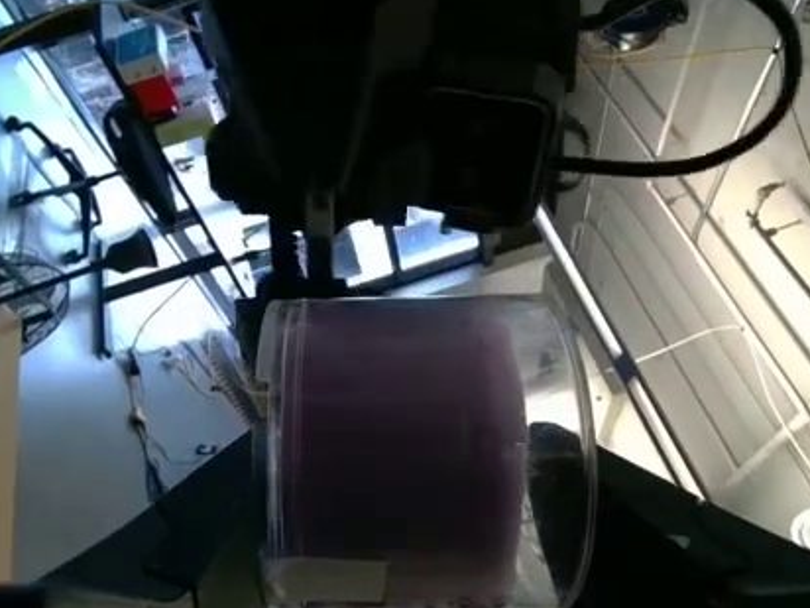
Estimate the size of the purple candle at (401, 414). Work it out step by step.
True size ≈ 4.1 cm
Edge pixels: (393, 603), (406, 302)
Size in pixels = sqrt((406 - 393)^2 + (603 - 302)^2) = 301 px
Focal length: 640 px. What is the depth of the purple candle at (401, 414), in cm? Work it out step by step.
Distance from the camera = focal length * true size / size in pixels = 640 * 4.1 / 301 = 8.7 cm
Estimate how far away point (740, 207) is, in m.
2.978
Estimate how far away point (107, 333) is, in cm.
323.9
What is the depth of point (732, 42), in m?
2.693
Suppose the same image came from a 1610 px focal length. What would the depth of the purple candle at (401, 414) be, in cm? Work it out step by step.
Distance from the camera = focal length * true size / size in pixels = 1610 * 4.1 / 301 = 21.9 cm
